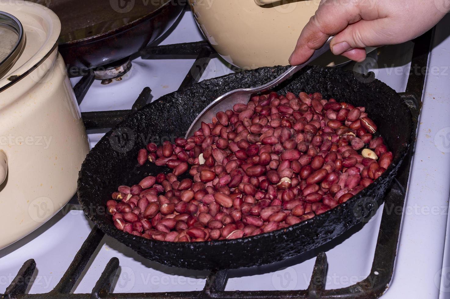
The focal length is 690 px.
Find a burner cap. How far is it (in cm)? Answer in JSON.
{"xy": [113, 70], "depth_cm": 62.7}
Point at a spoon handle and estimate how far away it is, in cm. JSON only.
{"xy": [294, 69], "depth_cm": 49.3}
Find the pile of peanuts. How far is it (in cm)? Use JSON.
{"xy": [255, 171], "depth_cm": 46.6}
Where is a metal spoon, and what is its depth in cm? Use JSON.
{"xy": [246, 93], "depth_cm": 52.8}
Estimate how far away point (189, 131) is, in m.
0.530
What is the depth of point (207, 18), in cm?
54.7
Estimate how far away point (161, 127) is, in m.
0.530
